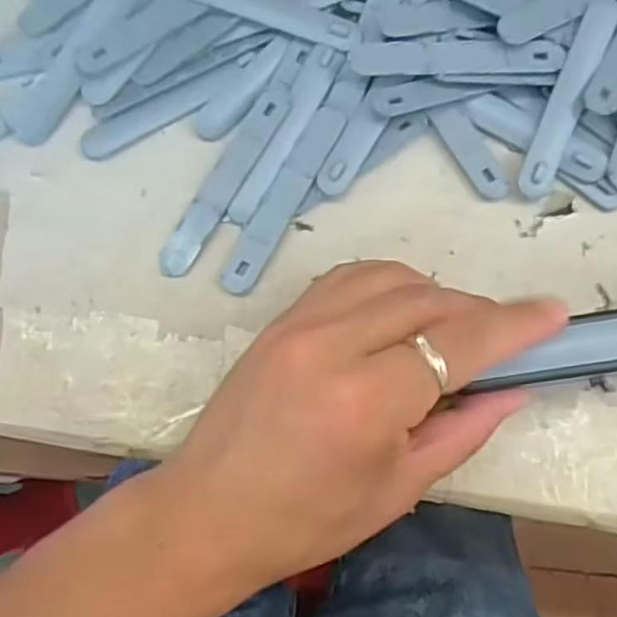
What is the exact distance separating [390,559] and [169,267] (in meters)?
0.295

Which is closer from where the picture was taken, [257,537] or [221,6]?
[257,537]

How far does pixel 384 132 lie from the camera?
0.976 ft

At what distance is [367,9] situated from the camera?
302 mm

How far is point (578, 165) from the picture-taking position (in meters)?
0.290

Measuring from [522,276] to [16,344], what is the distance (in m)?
0.222

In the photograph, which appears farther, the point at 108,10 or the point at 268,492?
the point at 108,10

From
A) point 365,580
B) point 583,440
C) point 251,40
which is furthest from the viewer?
point 365,580

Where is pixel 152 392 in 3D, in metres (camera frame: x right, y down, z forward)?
(-0.066, 0.036, 0.277)

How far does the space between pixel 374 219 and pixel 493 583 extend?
28.6cm

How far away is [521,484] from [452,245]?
0.348 feet

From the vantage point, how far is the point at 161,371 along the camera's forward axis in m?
0.280

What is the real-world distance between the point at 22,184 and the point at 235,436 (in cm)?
16.3

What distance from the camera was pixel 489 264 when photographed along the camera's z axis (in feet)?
0.956

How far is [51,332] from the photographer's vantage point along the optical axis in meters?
0.279

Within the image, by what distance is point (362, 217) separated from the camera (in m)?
0.296

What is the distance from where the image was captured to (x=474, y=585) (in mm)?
439

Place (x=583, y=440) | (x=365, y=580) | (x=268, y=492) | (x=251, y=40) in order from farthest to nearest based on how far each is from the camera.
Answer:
1. (x=365, y=580)
2. (x=251, y=40)
3. (x=583, y=440)
4. (x=268, y=492)

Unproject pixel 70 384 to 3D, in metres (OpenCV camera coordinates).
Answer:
(-0.100, 0.032, 0.275)

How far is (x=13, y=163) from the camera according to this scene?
0.968 ft

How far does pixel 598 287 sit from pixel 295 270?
13.4 centimetres

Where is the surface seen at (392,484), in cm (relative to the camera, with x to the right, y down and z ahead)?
(2.9, 6.0, 22.4)
